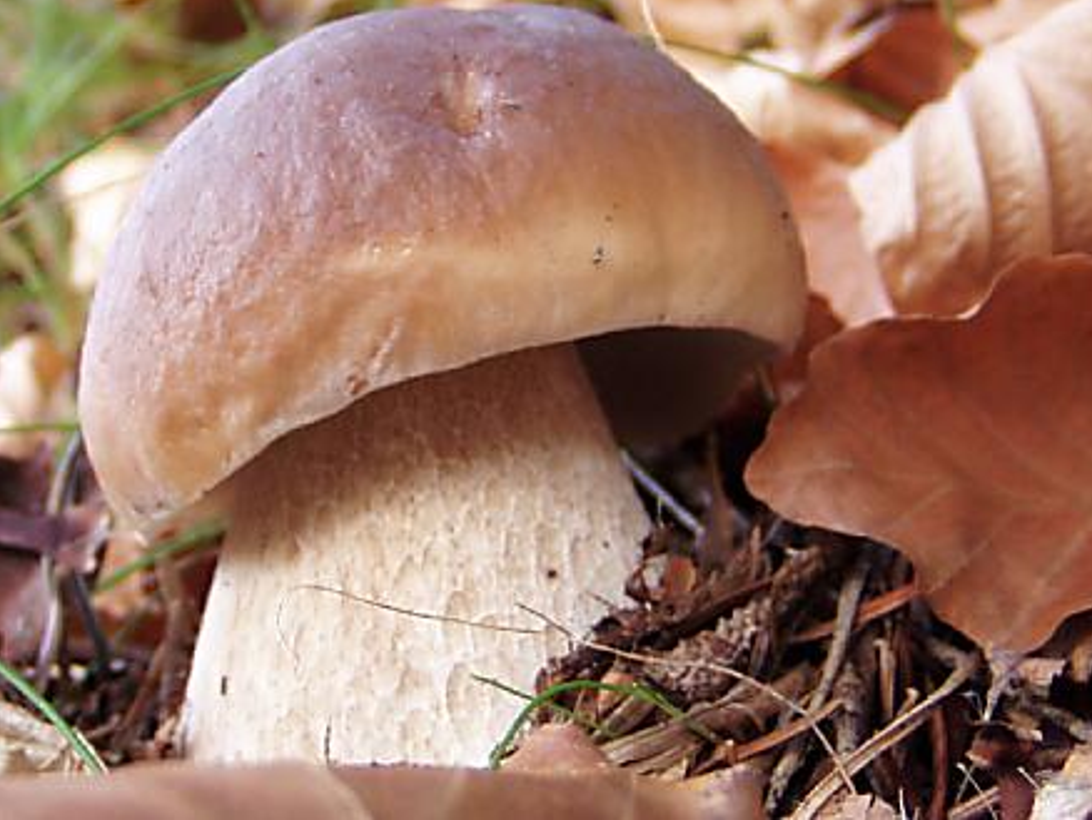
(1) checking depth order, the dead leaf with veins at column 1038, row 150 or the mushroom at column 417, row 357 nearer the camera? Use a full sentence.
Solution: In this photo, of the dead leaf with veins at column 1038, row 150 and the mushroom at column 417, row 357, the one closer to the camera is the mushroom.
(2) How much is the distance from the green grass blade at column 552, row 704 to the mushroom at column 417, row 357, in centimeters? Roughly is fine. Use a full sentence.
Solution: As the crow flies, the green grass blade at column 552, row 704 to the mushroom at column 417, row 357 is 5 cm.
(3) In three-dimensional space, how far apart are the white mushroom stem at column 410, row 567 and the dead leaf with veins at column 1038, row 150, in centimeters? Roughly is fine. Use a full sentence.
Solution: Taking depth into account, the white mushroom stem at column 410, row 567 and the dead leaf with veins at column 1038, row 150 are 10 cm apart.
(4) Are the camera and the green grass blade at column 552, row 704 more than 11 cm apart?
Solution: yes
(5) depth of point column 594, row 175
[centimeters] Roughly is fine. Use a full sentence.
Solution: Along the camera's viewing axis, point column 594, row 175 is 23 cm out.
(6) Estimate depth: the white mushroom stem at column 410, row 567. [centimeters] Roughly is fine. Use a full sentence.
Solution: The camera's distance to the white mushroom stem at column 410, row 567 comes out to 25 cm.
(7) How far from the camera would you say point column 178, row 462 is, in centimeters? Roughly is fine. Use a full sentence.
Solution: Point column 178, row 462 sits 24 cm from the camera.
(8) What depth would a depth sensor at the camera report for point column 539, row 424, in centimeters? Roughly is fine. Use a full sentence.
Solution: The depth of point column 539, row 424 is 26 cm.
